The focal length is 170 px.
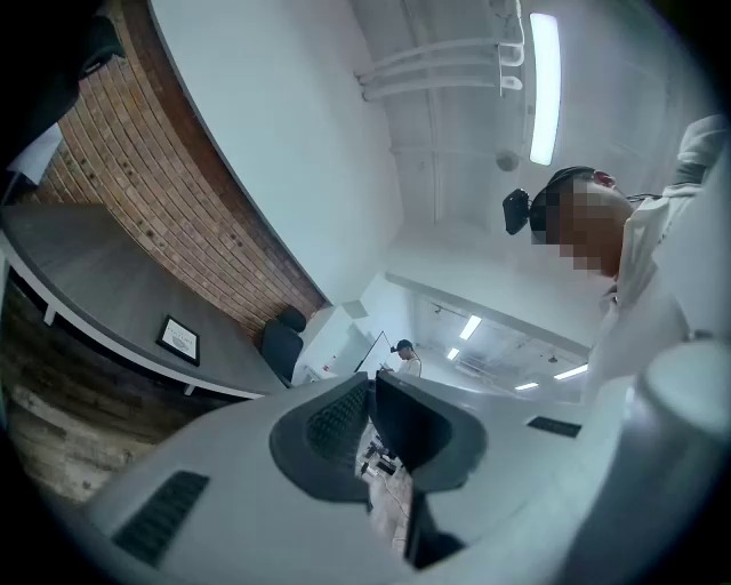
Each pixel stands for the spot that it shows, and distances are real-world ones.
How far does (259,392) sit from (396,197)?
2417 mm

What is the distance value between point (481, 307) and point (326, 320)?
160.2 centimetres

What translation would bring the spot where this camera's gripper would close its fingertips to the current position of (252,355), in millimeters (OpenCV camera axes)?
(-654, 322, 714)

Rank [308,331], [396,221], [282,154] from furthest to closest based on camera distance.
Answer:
1. [396,221]
2. [308,331]
3. [282,154]

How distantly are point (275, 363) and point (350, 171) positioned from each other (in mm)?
1776

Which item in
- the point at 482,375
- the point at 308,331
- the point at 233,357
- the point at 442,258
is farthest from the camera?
the point at 482,375

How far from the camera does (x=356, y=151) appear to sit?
1.328 metres

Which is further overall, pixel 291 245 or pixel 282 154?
pixel 291 245

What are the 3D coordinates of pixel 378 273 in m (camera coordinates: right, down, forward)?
(0.117, -0.180, 2.013)

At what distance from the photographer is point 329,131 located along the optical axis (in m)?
1.040

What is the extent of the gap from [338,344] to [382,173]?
2.094m

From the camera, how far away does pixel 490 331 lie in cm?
345.4

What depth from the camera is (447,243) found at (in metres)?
2.058

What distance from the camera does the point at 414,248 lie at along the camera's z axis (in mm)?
2166

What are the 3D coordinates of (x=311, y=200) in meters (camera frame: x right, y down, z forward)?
(-0.434, -0.670, 1.187)

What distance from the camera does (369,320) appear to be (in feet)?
8.658

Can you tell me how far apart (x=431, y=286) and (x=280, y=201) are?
157.5 cm

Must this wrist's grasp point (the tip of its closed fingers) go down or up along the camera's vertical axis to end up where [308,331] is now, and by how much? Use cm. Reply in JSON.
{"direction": "down", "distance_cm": 40.2}

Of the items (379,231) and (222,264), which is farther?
(379,231)

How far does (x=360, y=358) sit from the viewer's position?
2700 mm

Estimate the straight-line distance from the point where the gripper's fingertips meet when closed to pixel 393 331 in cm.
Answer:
385.6

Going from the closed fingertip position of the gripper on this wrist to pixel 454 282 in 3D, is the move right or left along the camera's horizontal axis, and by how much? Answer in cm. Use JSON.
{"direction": "right", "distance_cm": 90.2}

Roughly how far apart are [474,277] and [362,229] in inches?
52.13

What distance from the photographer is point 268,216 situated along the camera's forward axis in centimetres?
98.4

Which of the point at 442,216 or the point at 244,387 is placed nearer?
the point at 244,387

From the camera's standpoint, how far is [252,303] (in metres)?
1.220

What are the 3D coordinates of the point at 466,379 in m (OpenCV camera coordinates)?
(3.253, 3.034, 4.901)
